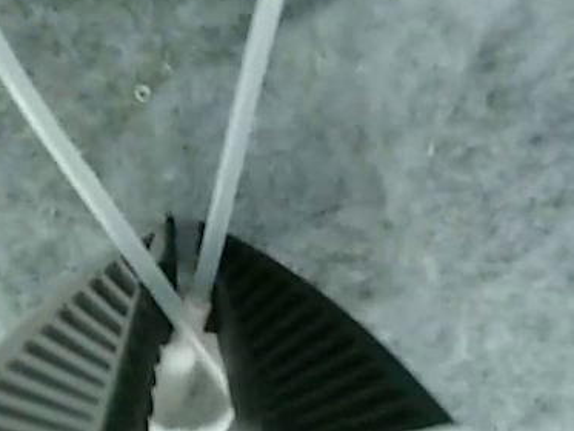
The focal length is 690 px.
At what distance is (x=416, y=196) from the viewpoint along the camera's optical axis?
13.5 centimetres

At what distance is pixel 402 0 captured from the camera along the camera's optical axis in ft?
0.397

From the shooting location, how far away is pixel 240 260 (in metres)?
0.121

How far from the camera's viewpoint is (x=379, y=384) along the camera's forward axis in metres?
0.094

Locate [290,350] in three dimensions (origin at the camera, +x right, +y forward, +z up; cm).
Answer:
(0.0, 10.1, -1.9)

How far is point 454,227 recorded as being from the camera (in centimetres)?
13.7

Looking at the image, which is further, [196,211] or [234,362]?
[196,211]

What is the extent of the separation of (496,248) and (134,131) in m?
0.074

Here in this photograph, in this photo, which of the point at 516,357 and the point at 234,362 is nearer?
the point at 234,362

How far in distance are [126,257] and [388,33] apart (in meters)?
0.060

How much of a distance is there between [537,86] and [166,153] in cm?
7.0

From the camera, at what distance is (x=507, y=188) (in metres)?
0.135

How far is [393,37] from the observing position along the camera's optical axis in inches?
4.86

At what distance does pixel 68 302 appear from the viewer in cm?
10.7

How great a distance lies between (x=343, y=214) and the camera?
13.6 centimetres

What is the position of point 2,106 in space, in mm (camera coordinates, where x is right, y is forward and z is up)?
(-54, 128, 20)

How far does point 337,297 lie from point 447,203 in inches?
1.13

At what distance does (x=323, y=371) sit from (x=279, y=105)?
5.2 cm

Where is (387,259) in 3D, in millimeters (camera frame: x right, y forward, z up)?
(20, 140, -9)
